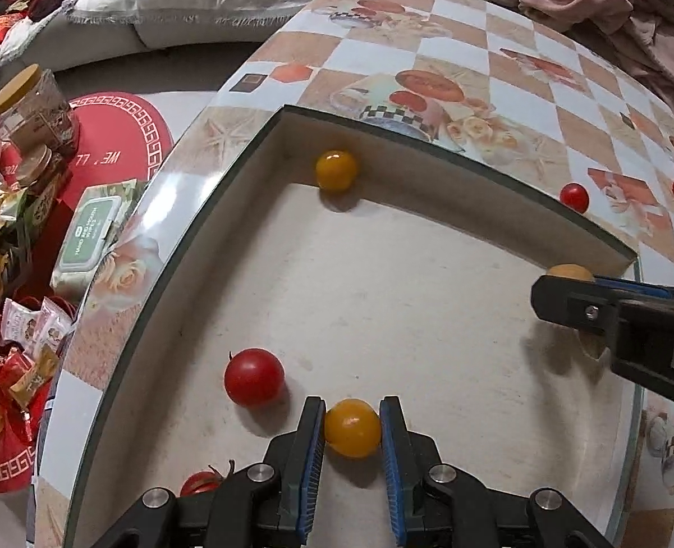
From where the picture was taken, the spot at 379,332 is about 6 inches away.
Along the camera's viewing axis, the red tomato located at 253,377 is 5 inches out.
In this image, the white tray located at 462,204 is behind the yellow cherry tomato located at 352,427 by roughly 3 inches.
